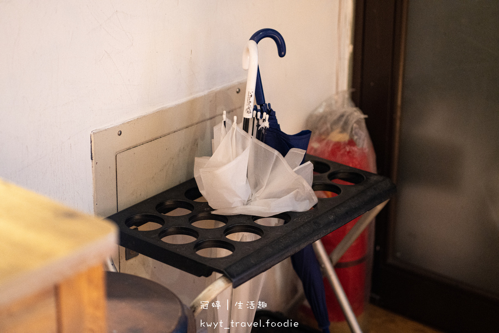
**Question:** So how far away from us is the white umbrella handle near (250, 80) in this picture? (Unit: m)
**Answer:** About 1.28 metres

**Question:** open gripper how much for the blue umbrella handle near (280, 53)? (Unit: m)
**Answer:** About 0.07 metres

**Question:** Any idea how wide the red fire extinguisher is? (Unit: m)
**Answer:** About 0.13 metres

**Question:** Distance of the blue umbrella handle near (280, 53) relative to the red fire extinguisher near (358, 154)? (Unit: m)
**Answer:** About 0.42 metres

